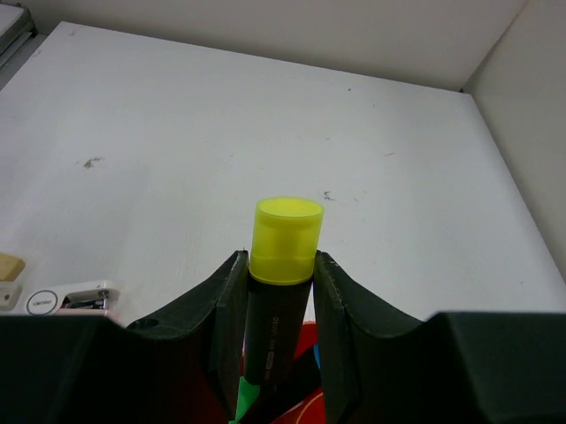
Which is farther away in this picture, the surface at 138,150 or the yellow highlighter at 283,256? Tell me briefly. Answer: Probably the surface at 138,150.
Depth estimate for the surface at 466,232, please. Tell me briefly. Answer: 42.4 cm from the camera.
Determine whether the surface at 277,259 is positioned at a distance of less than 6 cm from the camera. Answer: no
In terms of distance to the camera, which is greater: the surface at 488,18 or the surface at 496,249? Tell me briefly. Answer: Looks like the surface at 488,18.
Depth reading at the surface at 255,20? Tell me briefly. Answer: It's roughly 55.6 cm from the lens.
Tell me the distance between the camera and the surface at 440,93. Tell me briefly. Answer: Estimated at 61.3 cm.
